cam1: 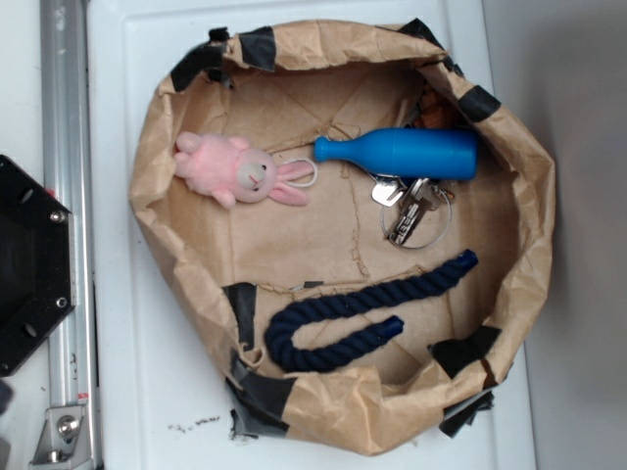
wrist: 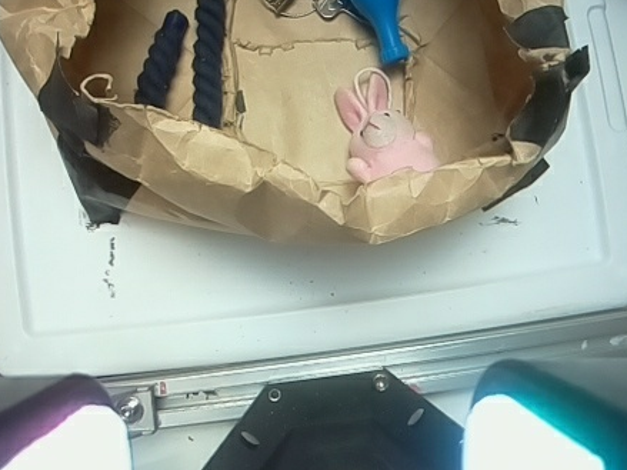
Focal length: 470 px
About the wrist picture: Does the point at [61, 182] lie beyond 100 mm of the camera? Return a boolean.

true

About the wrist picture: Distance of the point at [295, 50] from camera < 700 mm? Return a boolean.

true

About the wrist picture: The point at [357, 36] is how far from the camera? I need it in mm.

around 292 mm

